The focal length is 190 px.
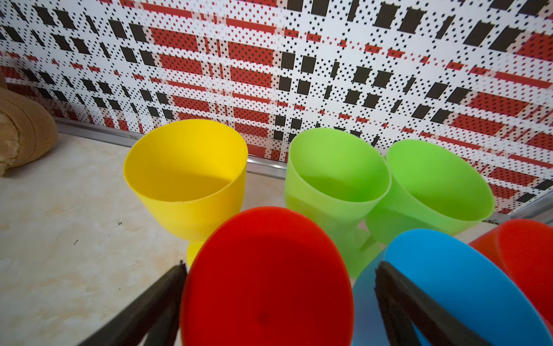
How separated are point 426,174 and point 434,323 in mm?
169

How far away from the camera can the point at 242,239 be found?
114 millimetres

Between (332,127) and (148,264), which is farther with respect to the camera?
(332,127)

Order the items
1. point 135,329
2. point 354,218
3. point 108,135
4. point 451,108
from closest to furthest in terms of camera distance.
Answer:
point 135,329, point 354,218, point 451,108, point 108,135

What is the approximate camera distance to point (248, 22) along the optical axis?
260 millimetres

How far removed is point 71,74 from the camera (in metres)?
0.352

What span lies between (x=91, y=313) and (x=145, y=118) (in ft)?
1.066

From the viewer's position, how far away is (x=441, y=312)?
0.214ft

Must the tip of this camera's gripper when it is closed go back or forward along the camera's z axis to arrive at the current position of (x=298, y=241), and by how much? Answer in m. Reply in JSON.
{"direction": "forward", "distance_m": 0.024}

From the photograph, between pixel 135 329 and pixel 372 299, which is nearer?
pixel 135 329

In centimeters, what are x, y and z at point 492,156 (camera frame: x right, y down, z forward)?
(36.5, -2.2, 32.9)

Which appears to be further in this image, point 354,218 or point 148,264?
point 148,264

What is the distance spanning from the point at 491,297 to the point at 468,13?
0.900ft

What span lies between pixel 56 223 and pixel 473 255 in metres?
0.446

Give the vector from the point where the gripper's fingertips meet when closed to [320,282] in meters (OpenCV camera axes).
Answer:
(0.023, 0.007, 0.011)

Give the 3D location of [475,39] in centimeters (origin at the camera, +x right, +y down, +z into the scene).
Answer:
(24.0, -14.8, 23.5)

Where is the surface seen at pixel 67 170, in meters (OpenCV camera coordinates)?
(-0.344, 0.000, 0.316)

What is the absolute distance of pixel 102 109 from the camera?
40.3cm

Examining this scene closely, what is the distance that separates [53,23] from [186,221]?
0.400 m

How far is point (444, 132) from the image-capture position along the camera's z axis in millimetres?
322

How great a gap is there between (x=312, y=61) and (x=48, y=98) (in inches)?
20.94

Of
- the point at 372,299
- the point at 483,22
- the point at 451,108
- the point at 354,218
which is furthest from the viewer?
the point at 451,108

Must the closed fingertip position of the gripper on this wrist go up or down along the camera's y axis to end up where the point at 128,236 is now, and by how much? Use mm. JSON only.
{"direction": "down", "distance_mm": 32}

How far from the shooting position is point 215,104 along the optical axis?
0.360 m

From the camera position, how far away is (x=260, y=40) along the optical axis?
0.895ft

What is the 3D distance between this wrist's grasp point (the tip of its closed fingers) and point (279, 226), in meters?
0.032

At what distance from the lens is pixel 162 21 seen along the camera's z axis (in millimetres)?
273
